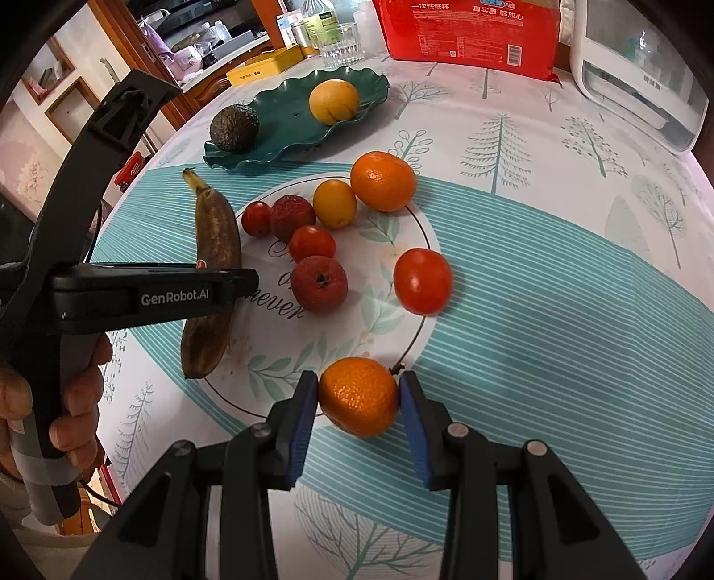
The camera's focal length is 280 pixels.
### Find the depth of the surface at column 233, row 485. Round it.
5 cm

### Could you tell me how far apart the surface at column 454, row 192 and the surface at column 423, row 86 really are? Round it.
21 cm

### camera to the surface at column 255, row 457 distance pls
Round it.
6 cm

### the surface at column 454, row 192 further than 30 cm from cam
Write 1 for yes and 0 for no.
0

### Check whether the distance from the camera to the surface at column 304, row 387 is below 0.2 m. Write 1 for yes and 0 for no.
1

